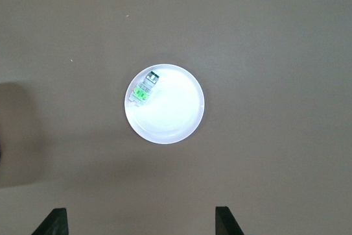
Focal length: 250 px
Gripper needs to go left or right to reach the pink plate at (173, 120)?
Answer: right
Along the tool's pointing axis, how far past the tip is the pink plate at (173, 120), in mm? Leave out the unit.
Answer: 436
